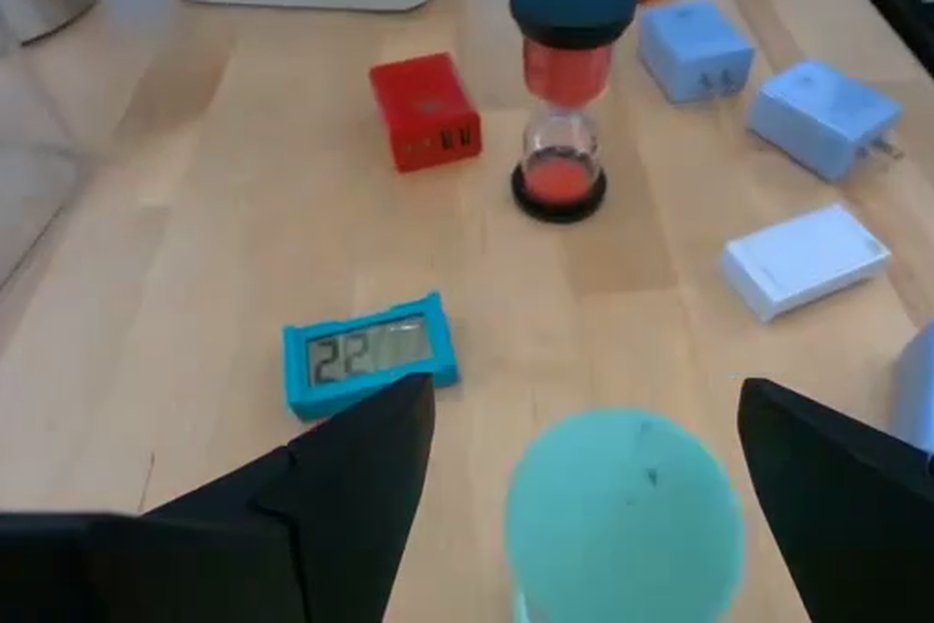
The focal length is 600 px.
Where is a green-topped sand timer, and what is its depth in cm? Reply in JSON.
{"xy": [621, 494], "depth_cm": 11.0}
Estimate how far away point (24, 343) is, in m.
0.24
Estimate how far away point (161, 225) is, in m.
0.28
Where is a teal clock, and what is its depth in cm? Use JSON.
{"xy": [371, 354], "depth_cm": 22.7}
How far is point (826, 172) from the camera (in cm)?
29.6
